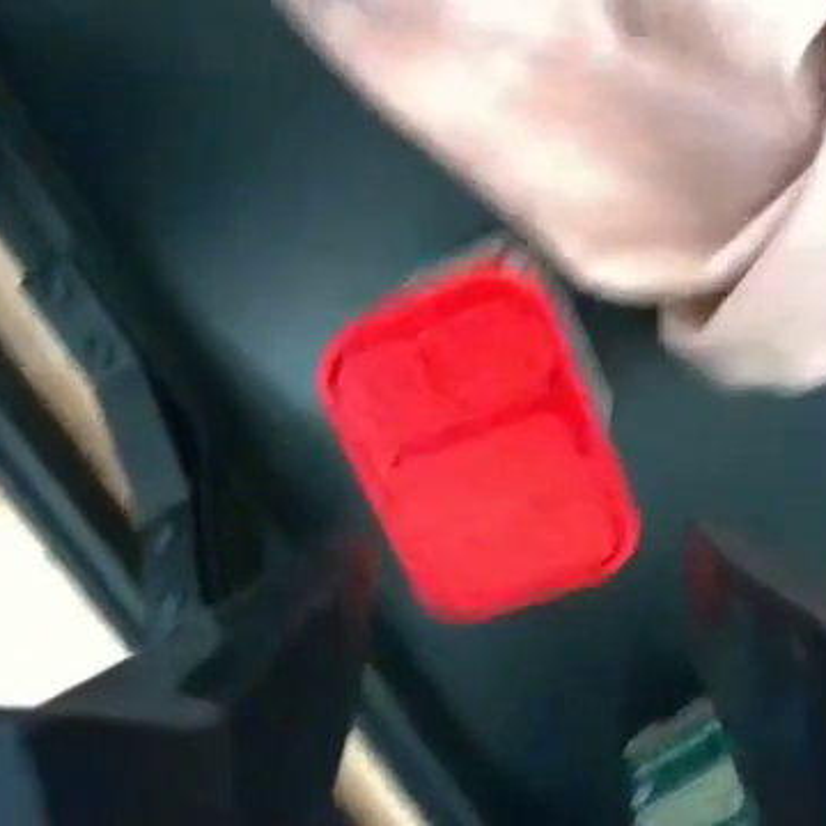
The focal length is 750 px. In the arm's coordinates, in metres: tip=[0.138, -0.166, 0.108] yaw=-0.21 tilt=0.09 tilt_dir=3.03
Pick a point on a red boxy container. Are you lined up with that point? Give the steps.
Red boxy container: pixel (457, 393)
Where the gripper would land: (530, 449)
Error right in the image ≈ -0.013 m
Error up in the image ≈ 0.010 m
Image right, in the arm's axes = (cos(yaw), sin(yaw)) = (cos(-0.21), sin(-0.21)) = (0.978, -0.208)
Image up, in the arm's axes = (-sin(yaw), cos(yaw)) = (0.208, 0.978)
Move = error right · image right + error up · image up = -0.013 · (0.978, -0.208) + 0.010 · (0.208, 0.978) = (-0.011, 0.012) m
Target = tip + move = (0.138, -0.166) + (-0.011, 0.012) = (0.127, -0.154) m
Distance to move = √((-0.011)² + 0.012²) = 0.016 m
Lined up (within 0.02 m)? 0.016 < 0.02, so yes
